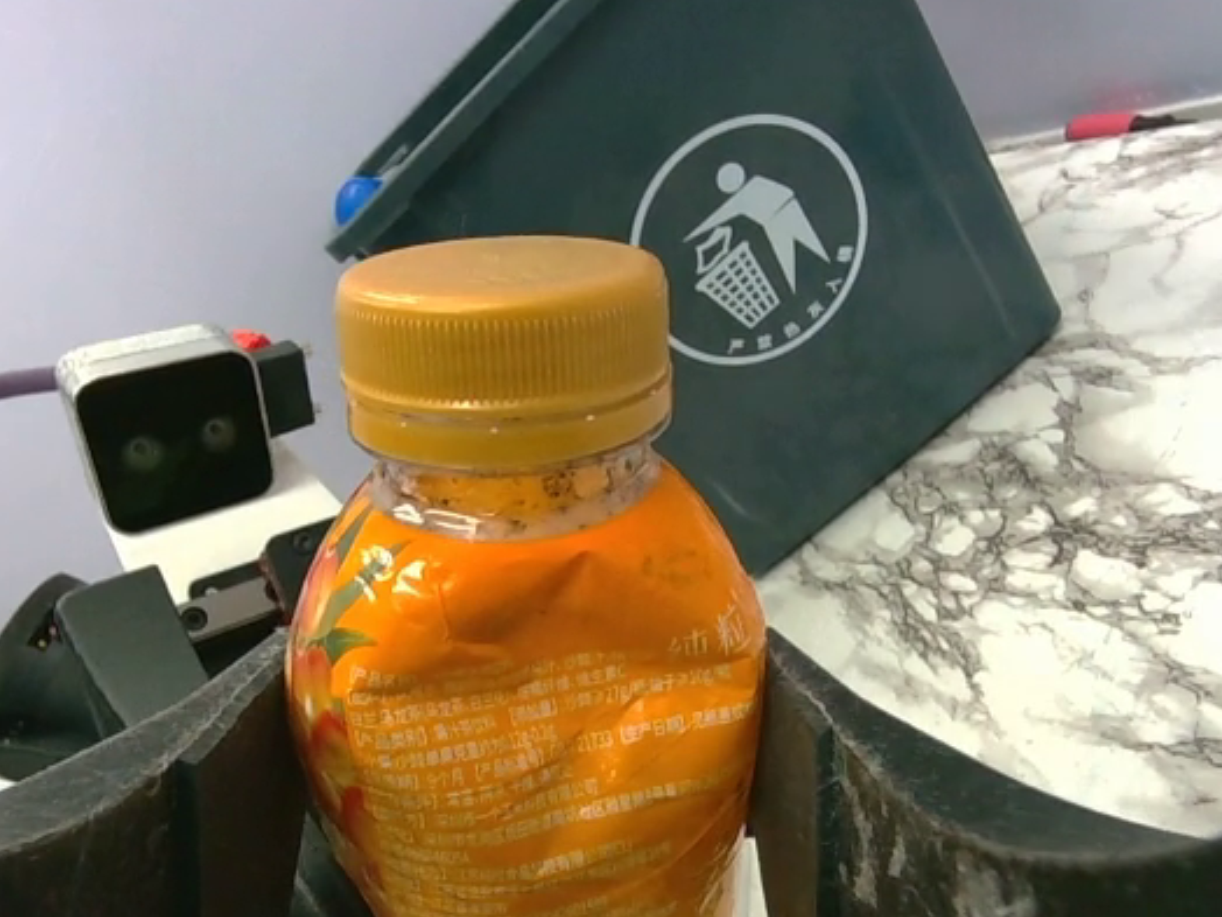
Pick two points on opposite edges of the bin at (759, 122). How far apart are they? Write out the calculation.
Actual span ≈ 41.0 cm
Opposite edges: (508, 9), (944, 425)
Apparent span = √((944 - 508)² + (425 - 9)²) = 603 px
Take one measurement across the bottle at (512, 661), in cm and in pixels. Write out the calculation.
Actual span ≈ 6.1 cm
Opposite edges: (288, 661), (763, 661)
Apparent span = 763 - 288 = 475 px
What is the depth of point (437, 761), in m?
0.10
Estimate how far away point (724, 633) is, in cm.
11.4
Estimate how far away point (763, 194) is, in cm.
46.9
